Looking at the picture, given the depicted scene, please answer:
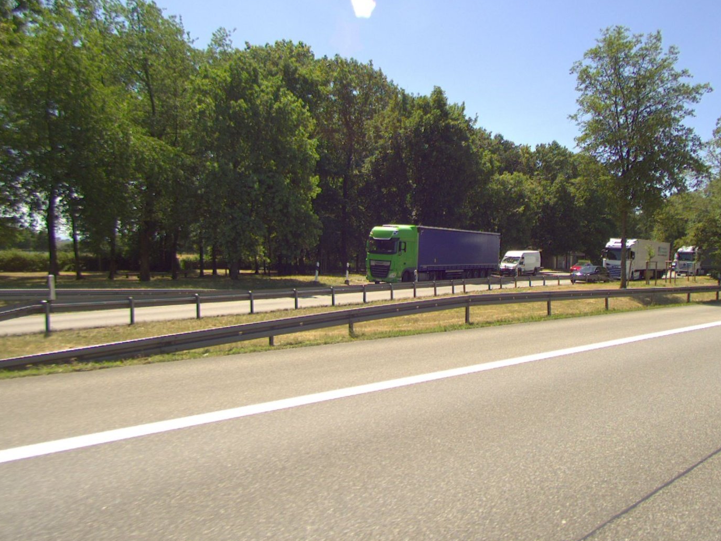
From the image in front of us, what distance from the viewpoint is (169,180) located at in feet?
88.9

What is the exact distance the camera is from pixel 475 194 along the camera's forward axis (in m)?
53.0

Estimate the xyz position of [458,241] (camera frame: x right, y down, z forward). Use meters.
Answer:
(7.52, -2.13, 39.46)

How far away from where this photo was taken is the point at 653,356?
852 cm

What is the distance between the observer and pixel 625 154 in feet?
94.9

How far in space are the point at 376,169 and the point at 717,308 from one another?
101 feet

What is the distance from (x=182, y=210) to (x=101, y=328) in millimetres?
16606

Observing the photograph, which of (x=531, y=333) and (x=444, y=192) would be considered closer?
(x=531, y=333)

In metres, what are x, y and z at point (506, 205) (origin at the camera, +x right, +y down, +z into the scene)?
(16.94, -7.15, 59.47)

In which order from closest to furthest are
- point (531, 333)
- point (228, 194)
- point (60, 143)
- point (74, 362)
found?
point (74, 362)
point (531, 333)
point (60, 143)
point (228, 194)

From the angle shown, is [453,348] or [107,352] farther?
[453,348]

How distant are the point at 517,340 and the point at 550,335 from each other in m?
1.33

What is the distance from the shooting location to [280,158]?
29755 mm

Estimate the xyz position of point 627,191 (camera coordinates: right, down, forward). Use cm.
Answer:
(1478, -418, 2816)

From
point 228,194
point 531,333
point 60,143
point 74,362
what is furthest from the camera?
point 228,194

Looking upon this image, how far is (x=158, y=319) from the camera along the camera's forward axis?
47.0 ft

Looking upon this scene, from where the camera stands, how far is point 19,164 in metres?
23.1

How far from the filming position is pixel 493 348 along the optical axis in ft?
30.7

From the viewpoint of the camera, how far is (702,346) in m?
9.68

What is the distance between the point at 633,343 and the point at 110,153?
2334cm

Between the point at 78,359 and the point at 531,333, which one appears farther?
the point at 531,333

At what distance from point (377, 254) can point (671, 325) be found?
2218 cm

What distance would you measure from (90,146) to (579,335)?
25.7 meters
